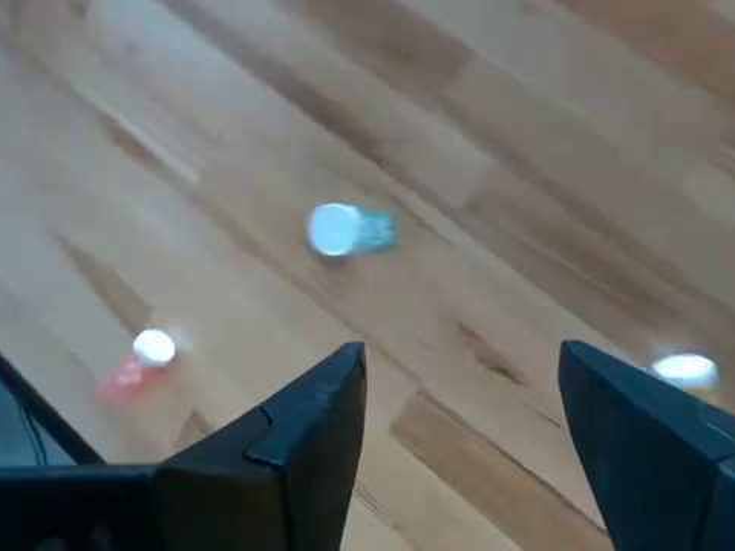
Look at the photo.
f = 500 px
Looking at this photo, is the spot at pixel 423,528 farther from the camera than the spot at pixel 643,242? Return JSON.
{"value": true}

Looking at this photo, is the spot at pixel 166,436 farther from the camera than the spot at pixel 288,136? Return JSON.
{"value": true}

Looking at this photo, is the spot at pixel 565,291 farther from the camera than the spot at pixel 190,296? Return JSON.
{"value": false}

Estimate the true distance between the spot at pixel 565,291 and the spot at pixel 643,242. In inches, please. Return JSON.
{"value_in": 1.9}

Depth to the spot at pixel 224,372, please. In inches, please. Return JSON.
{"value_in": 14.2}

Next, the distance between the spot at pixel 166,436 and the spot at pixel 423,528. In inches, please. Return JSON.
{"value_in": 7.9}

Checking: how far is the spot at pixel 288,136 from the spot at pixel 190,296? In inches, please. Return JSON.
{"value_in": 5.3}

